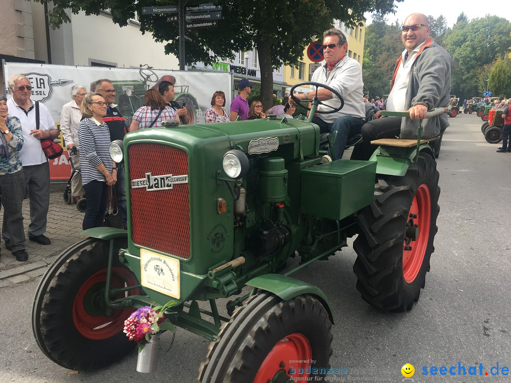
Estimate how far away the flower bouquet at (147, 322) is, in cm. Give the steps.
Opposite edges: (123, 332), (177, 302)
Actual span: about 30.7 cm
Span in pixels = sqrt((177 - 123)^2 + (332 - 302)^2) = 62 px
Focal length: about 400 px
Distance = focal length * actual span / span in pixels = 400 * 30.7 / 62 = 198.1 cm
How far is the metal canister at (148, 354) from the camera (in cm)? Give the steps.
Opposite edges: (151, 335), (146, 373)
Actual span: about 19.2 cm
Span in pixels = sqrt((151 - 146)^2 + (373 - 335)^2) = 38 px
Distance = focal length * actual span / span in pixels = 400 * 19.2 / 38 = 202.1 cm
